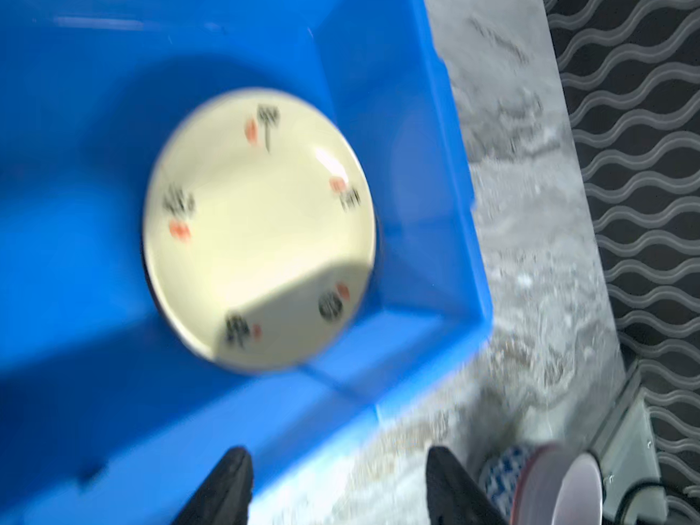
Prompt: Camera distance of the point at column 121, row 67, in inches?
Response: 7.9 in

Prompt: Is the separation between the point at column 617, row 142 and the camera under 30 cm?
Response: no

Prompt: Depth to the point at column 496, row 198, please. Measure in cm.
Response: 41.2 cm

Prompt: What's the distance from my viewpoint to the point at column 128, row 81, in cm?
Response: 20.1 cm

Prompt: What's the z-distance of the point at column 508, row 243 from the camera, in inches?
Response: 16.6 in

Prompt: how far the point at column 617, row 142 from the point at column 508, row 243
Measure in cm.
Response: 27.9 cm

